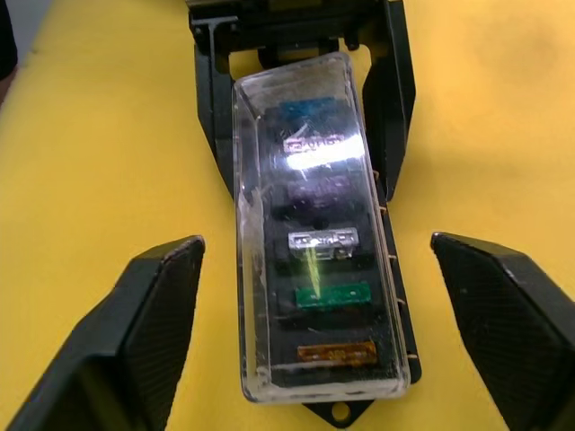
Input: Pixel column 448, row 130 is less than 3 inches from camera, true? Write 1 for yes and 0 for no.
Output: 0
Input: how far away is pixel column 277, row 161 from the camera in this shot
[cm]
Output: The depth is 12.1 centimeters.
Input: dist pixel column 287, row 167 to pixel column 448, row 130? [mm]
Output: Roughly 85 millimeters in a straight line.
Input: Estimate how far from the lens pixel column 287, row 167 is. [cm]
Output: Looks like 12.0 centimeters.
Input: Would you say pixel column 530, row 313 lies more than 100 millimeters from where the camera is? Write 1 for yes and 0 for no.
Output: 0
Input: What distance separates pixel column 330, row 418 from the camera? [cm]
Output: It's roughly 10.1 centimeters from the lens.
